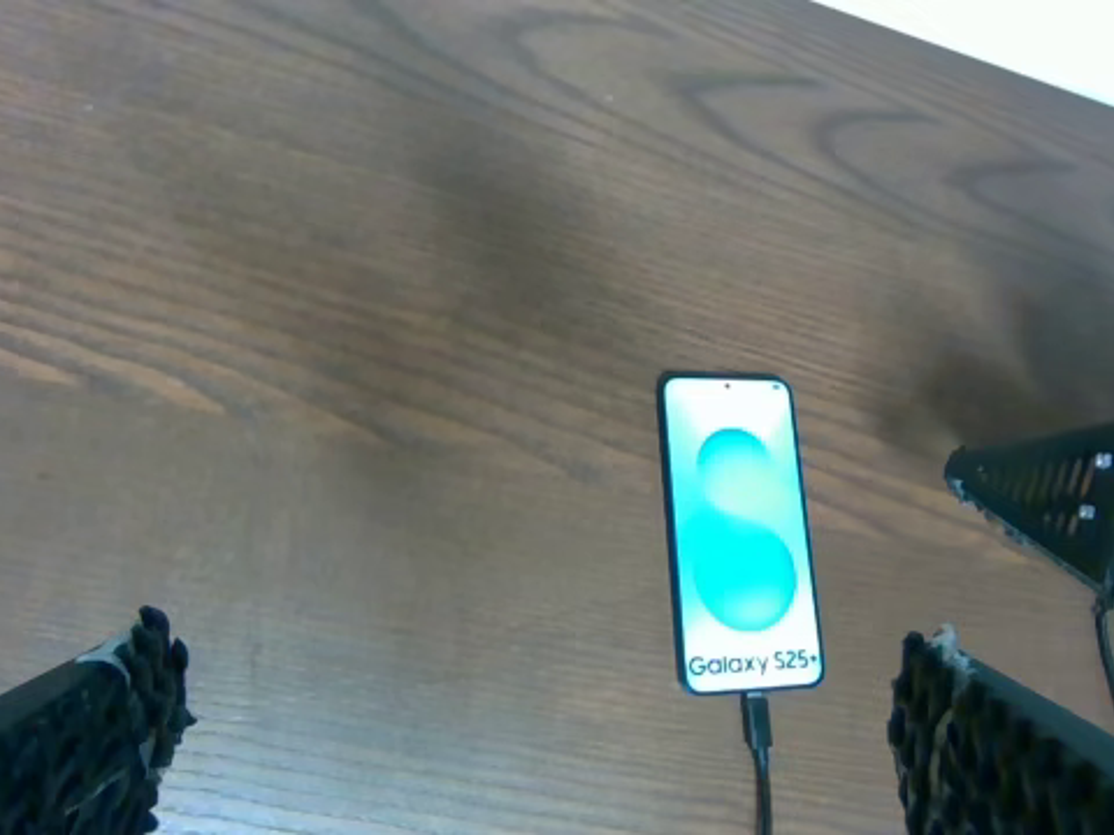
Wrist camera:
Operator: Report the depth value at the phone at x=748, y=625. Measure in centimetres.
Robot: 36.8 cm
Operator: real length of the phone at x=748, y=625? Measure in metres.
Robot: 0.159 m
